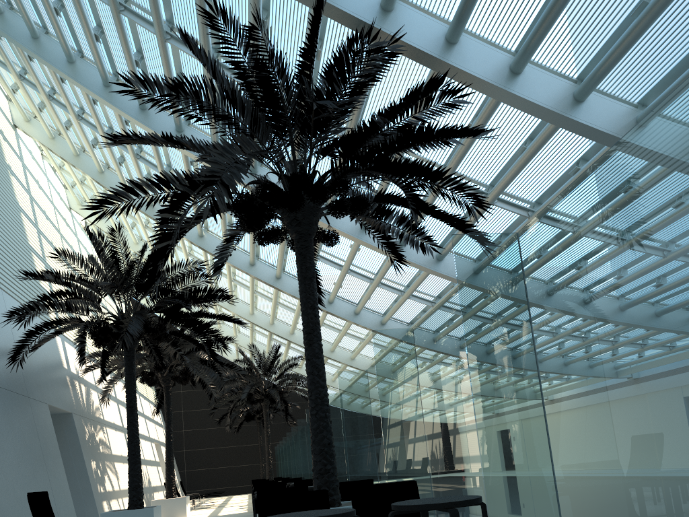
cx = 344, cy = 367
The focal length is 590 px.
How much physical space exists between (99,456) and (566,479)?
16.3 metres

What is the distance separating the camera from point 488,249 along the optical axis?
4.23m

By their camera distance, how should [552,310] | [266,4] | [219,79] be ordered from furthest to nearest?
[266,4]
[219,79]
[552,310]

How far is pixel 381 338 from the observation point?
6.97 meters

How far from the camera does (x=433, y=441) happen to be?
6550mm

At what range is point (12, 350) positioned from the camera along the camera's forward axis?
11718 mm

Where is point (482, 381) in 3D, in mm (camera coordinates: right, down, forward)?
(948, 94, 4041)

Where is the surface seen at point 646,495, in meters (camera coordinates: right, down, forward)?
(1.59, 0.67, 3.08)

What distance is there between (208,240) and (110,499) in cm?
870

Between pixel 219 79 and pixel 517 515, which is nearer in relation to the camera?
pixel 517 515

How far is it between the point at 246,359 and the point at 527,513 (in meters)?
22.9

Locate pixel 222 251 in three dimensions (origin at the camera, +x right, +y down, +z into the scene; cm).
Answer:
(-193, -183, 925)

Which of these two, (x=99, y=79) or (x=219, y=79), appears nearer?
(x=219, y=79)

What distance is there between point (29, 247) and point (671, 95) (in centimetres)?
1733

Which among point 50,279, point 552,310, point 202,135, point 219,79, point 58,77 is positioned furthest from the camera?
point 58,77

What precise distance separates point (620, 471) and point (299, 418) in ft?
114

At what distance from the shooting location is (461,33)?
7709mm

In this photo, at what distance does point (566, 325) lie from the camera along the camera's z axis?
3.72 meters

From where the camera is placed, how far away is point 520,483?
3956 mm

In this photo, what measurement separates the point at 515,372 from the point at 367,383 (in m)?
5.74

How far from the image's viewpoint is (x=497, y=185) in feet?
34.3

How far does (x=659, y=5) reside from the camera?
638 cm

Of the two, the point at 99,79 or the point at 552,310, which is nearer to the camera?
the point at 552,310
